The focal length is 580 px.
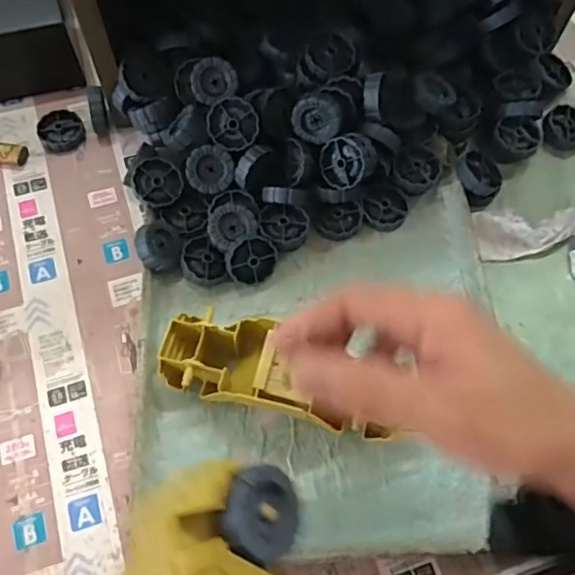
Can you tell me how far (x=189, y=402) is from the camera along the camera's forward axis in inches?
16.02

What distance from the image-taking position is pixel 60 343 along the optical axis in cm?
43.3

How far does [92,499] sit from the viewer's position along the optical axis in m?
0.387

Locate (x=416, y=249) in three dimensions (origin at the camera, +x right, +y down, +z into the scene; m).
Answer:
(0.105, -0.031, 0.470)

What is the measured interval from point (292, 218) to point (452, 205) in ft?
0.439

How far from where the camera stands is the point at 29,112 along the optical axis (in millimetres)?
529

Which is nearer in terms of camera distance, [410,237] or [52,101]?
[410,237]

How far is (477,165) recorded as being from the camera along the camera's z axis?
0.476 m

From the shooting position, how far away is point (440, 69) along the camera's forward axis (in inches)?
19.94

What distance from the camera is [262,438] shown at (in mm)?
398

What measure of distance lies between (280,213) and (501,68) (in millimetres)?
252

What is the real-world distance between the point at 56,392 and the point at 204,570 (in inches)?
9.94

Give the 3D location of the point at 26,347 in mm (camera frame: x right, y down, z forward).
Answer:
(-196, 45, 430)

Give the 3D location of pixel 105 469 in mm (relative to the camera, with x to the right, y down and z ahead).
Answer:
(-126, 125, 395)

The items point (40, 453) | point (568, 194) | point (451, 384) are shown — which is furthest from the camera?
point (568, 194)

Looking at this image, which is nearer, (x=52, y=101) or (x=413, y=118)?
(x=413, y=118)

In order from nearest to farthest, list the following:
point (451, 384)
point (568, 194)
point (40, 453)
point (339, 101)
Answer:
point (451, 384)
point (40, 453)
point (339, 101)
point (568, 194)

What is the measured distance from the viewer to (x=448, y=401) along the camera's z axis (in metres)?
0.227

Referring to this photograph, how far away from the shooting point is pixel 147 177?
453 millimetres

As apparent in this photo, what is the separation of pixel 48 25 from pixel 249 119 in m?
0.205

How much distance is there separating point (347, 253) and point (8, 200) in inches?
11.37

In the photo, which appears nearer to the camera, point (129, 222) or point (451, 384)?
point (451, 384)

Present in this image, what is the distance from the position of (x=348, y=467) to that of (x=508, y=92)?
356 millimetres
